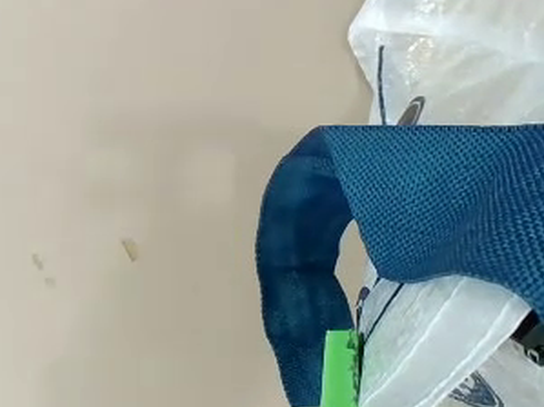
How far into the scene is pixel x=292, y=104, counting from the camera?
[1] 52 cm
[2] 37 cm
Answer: [2] 37 cm
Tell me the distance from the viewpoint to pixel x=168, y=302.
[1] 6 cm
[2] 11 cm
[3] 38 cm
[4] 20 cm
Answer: [3] 38 cm
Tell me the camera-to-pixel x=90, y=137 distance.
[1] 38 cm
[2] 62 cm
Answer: [1] 38 cm
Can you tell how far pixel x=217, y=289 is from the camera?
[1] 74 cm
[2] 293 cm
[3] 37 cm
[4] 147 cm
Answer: [3] 37 cm
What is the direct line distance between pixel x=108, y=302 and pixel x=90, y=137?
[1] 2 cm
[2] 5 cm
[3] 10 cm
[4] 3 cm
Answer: [3] 10 cm
